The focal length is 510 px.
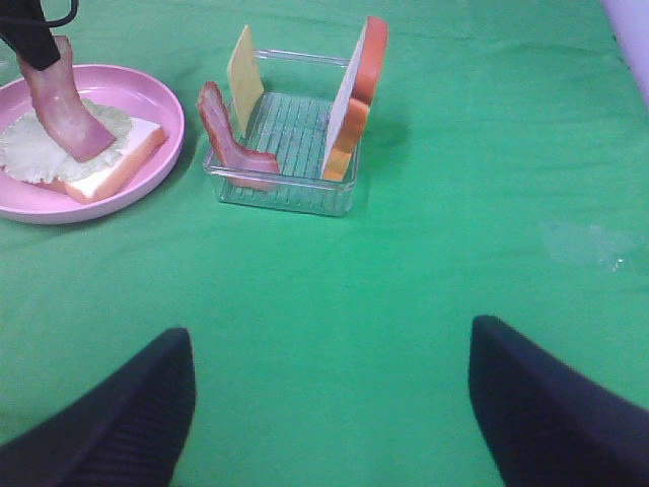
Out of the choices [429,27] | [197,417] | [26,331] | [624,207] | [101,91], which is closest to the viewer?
[197,417]

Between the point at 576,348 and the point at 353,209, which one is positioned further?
the point at 353,209

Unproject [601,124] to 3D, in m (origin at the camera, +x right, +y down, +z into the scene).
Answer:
(0.310, -0.113, 0.574)

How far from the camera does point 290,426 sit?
0.34m

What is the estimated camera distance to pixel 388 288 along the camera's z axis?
1.371 feet

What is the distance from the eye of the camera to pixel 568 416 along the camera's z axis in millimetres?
78

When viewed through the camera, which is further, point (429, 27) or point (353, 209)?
point (429, 27)

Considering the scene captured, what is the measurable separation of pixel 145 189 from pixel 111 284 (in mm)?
91

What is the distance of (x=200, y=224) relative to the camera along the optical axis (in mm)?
450

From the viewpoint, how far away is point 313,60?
554 mm

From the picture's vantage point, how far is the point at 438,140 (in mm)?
543

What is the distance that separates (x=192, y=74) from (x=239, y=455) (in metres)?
0.43

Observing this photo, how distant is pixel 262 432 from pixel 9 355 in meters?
0.19

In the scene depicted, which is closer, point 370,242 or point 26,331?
point 26,331

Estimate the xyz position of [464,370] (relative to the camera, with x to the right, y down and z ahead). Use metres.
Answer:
(0.103, 0.107, 0.375)

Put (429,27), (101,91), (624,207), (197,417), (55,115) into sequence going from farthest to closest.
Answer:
(429,27) > (101,91) > (624,207) > (55,115) > (197,417)

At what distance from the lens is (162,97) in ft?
1.72

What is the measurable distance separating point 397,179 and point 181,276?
226 mm

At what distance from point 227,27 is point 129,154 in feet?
0.90

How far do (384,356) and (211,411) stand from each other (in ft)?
0.42

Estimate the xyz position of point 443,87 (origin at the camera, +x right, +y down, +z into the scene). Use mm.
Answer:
(141, -163, 603)

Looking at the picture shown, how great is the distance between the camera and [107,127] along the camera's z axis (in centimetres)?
48.8

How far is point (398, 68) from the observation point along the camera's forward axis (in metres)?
0.62
